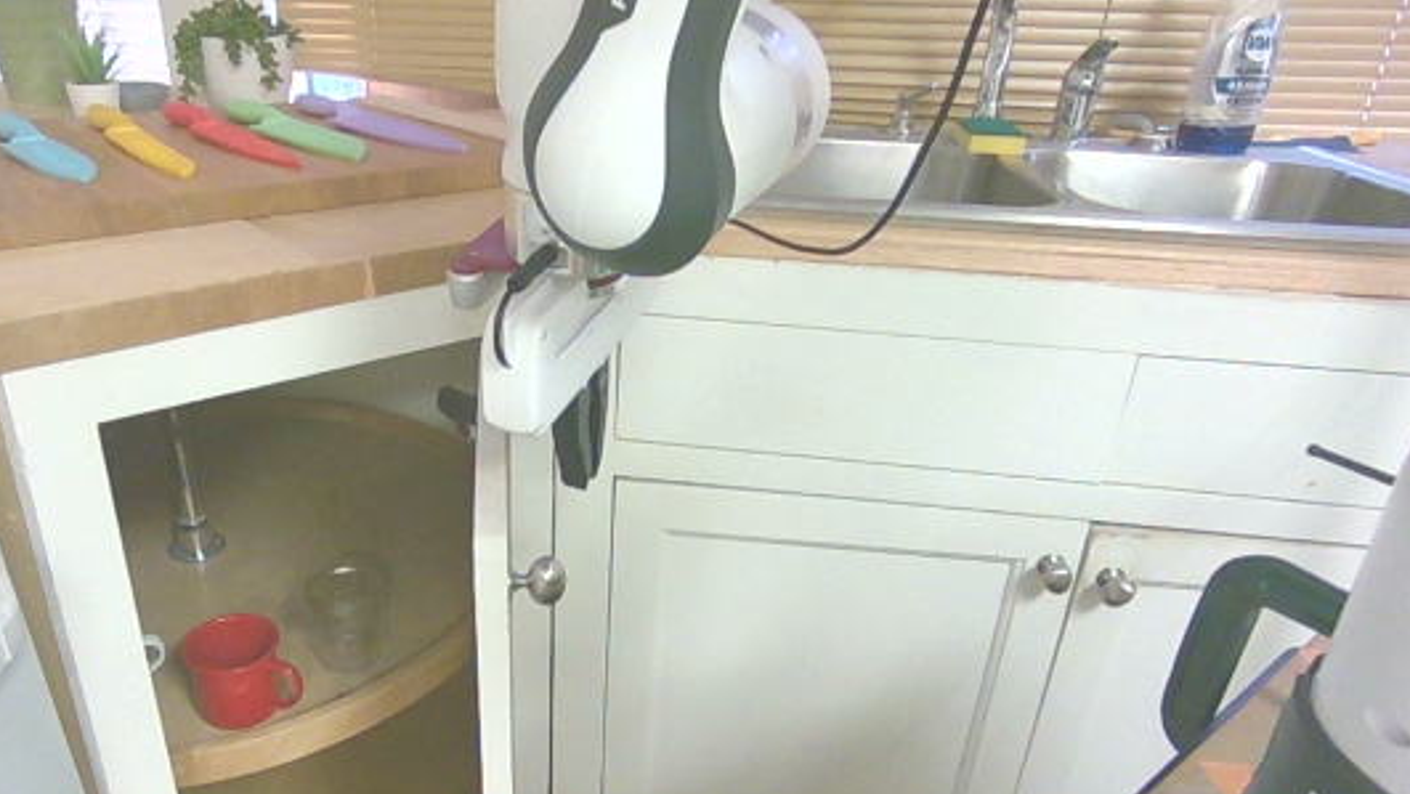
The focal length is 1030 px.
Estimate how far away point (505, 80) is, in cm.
53.6
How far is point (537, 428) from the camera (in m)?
0.581
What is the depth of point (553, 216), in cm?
45.0
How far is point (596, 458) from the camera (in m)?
0.710
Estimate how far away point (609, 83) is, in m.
0.412
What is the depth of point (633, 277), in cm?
47.0
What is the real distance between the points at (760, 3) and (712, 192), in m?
0.133
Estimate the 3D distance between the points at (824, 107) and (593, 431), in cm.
26.8
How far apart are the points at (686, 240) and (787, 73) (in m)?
0.105
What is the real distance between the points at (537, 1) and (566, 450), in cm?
28.5
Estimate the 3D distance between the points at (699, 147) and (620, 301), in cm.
24.4
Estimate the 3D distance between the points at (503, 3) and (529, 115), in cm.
10.8
